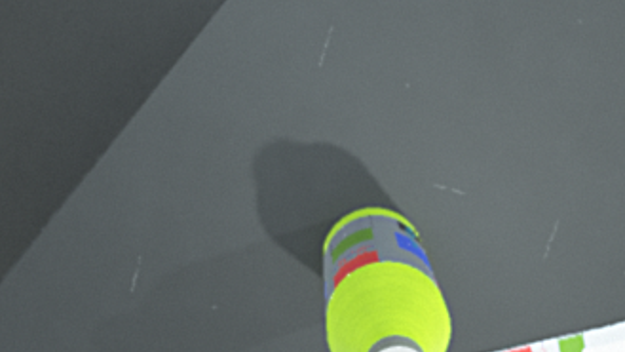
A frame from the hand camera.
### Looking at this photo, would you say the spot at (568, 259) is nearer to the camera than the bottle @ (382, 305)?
no

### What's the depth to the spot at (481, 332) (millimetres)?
roughly 609 millimetres

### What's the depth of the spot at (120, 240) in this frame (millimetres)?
roughly 592 millimetres

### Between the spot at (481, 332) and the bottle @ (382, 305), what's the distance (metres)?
roughly 0.174 metres

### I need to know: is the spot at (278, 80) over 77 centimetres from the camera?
no

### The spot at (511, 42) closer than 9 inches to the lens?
no

